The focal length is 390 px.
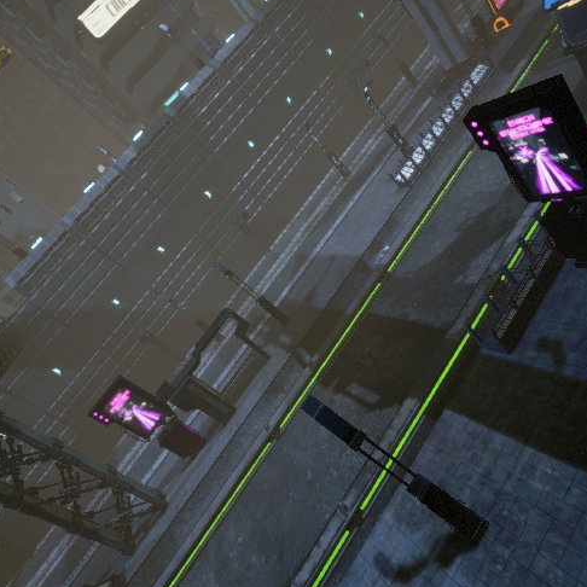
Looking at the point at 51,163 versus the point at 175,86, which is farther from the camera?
the point at 51,163

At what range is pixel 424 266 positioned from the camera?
64.3 feet

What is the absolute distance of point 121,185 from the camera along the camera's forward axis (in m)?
30.0

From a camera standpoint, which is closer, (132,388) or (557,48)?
(132,388)

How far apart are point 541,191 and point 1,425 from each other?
22021 millimetres

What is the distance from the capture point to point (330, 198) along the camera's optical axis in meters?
32.5

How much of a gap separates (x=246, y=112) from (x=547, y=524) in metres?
33.8

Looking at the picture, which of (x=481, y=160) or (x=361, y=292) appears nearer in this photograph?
(x=361, y=292)

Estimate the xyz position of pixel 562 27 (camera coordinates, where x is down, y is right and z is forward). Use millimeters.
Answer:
(-11982, 12057, 17503)

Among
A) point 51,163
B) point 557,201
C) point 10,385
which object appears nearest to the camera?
point 557,201

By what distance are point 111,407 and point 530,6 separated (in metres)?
38.5

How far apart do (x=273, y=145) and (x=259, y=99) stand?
4.05 m

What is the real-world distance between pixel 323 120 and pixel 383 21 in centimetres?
1253

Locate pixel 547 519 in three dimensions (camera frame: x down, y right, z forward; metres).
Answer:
(5.08, 5.70, 8.85)

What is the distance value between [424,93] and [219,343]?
2673cm

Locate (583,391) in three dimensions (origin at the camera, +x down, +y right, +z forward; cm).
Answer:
(249, 734, 996)

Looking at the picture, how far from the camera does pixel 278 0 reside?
34.2m

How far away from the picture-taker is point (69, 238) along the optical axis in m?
29.0

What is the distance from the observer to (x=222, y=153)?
32799mm

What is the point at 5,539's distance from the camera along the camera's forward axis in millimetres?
28306

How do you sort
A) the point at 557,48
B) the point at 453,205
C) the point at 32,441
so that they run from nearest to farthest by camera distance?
the point at 32,441 < the point at 453,205 < the point at 557,48

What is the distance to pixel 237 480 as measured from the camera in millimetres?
18194

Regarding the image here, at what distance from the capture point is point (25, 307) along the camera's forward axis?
1087 inches
